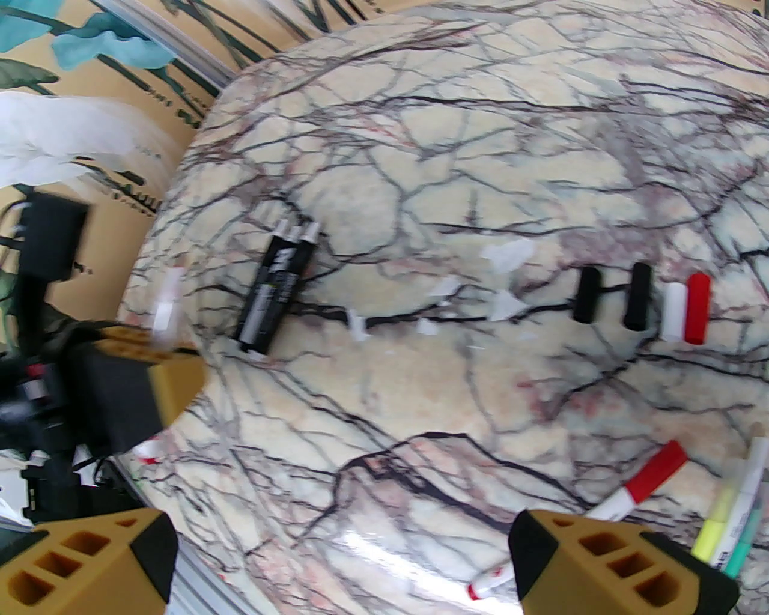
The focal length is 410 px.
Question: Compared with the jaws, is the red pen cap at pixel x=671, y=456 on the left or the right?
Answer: Right

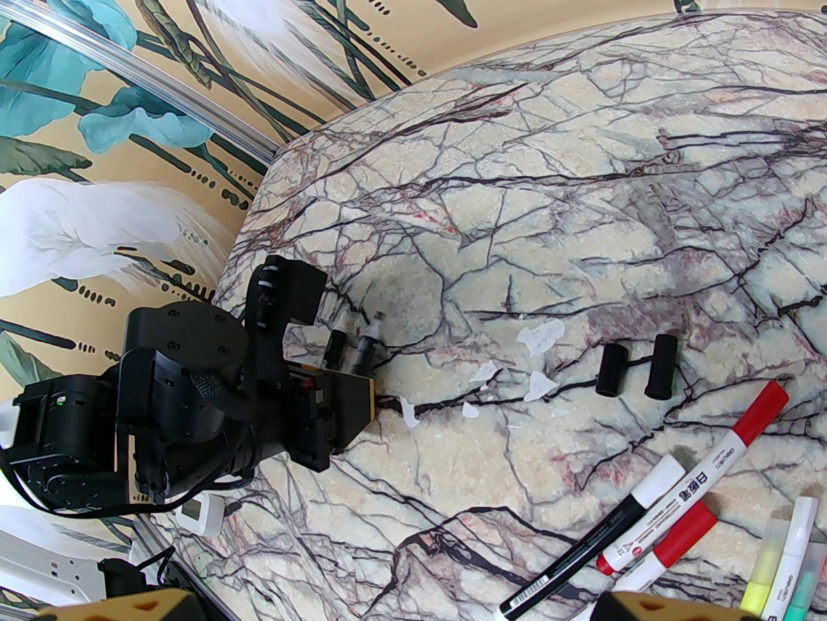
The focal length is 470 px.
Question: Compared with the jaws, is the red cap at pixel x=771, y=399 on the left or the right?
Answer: Right

